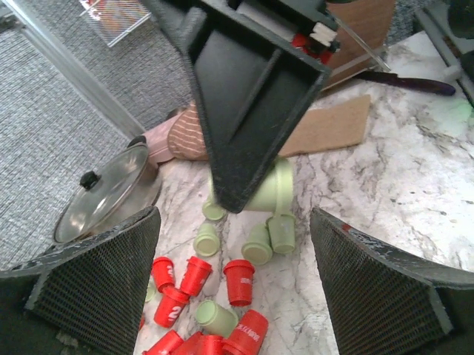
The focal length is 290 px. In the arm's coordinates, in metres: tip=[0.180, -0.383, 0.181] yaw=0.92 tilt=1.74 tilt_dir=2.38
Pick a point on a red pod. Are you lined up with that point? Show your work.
Red pod: at (239, 271)
Spot straight below the gripper: (224, 213)
Gap right in the image ≈ -0.088 m, after correcting for the viewing angle (in raw pixels, the point is right of the landing spot)
Gap up in the image ≈ 0.079 m, after correcting for the viewing angle (in raw pixels, the point is below the landing spot)
Image right, in the arm's axes = (cos(yaw), sin(yaw)) = (cos(0.92), sin(0.92)) = (0.606, 0.796)
Image up, in the arm's axes = (-sin(yaw), cos(yaw)) = (-0.796, 0.606)
Move = gap right × image right + gap up × image up = -0.088 × (0.606, 0.796) + 0.079 × (-0.796, 0.606) = (-0.116, -0.022) m
New position = tip + move = (0.180, -0.383) + (-0.116, -0.022) = (0.064, -0.405) m
Distance to move = √((-0.116)² + (-0.022)²) = 0.118 m
Lined up (within 0.02 m)? 0.118 ≥ 0.02, so no
